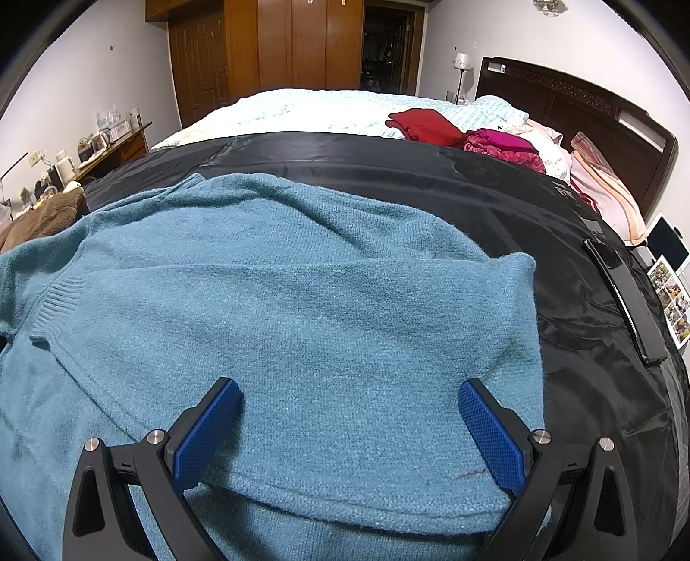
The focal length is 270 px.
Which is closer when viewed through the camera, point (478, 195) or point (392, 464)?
point (392, 464)

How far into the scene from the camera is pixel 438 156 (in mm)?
303

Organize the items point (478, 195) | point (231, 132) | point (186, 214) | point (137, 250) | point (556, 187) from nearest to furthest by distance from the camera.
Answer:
point (137, 250)
point (186, 214)
point (478, 195)
point (556, 187)
point (231, 132)

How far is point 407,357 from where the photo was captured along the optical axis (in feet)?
0.389

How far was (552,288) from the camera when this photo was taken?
0.554 feet

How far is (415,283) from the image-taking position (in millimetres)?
134

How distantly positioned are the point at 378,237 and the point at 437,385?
0.101m

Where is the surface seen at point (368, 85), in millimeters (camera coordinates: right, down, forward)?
(292, -3206, 2920)

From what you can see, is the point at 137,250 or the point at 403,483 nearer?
the point at 403,483

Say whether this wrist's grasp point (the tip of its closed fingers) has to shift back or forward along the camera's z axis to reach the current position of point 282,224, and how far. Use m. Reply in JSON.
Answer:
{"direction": "forward", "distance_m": 0.058}

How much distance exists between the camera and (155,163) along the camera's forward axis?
32.5 cm

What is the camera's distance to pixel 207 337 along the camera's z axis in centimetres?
12.3

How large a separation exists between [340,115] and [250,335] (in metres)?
1.195

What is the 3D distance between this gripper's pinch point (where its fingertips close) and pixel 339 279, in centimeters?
5.1

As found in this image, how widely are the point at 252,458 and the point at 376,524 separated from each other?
5.5cm

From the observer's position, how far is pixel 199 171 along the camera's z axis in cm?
27.3

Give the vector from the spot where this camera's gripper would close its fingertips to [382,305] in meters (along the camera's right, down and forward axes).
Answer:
(0.015, -0.035, 0.002)

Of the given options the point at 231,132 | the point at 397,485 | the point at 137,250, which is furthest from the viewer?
the point at 231,132

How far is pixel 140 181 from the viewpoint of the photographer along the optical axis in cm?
28.8

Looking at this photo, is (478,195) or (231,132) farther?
(231,132)

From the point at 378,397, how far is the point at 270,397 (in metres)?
0.047

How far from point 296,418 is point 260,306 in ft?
0.205

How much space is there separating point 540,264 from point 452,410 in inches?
6.52

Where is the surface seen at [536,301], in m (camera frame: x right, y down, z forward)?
(0.138, -0.001, 0.160)

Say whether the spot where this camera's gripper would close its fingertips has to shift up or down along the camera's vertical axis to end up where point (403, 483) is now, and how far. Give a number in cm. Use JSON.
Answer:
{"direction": "down", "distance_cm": 3.1}

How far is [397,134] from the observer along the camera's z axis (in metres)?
0.815

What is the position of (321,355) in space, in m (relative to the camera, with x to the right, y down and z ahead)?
(-0.012, 0.024, 0.120)
